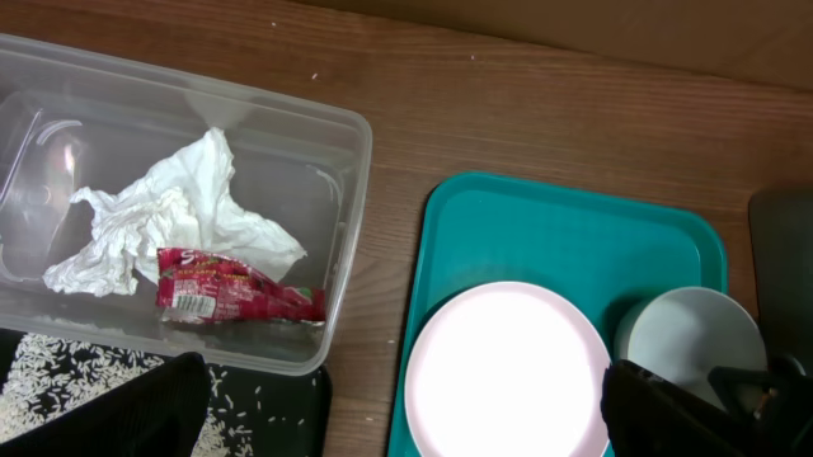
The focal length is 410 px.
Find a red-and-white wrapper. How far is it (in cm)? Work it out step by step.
Position in the image: (212, 290)
Opposite edges: (158, 284), (312, 289)
Apparent span = √((312 - 158)² + (289 - 284)²) = 154 px
Actual span ≈ 11.8 cm
Depth = focal length × actual span / apparent span = 410 × 11.8 / 154 = 31.4 cm
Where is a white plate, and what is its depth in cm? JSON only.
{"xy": [510, 359], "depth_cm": 37.2}
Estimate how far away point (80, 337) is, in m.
0.290
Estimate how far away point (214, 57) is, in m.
0.399
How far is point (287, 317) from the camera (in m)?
0.334
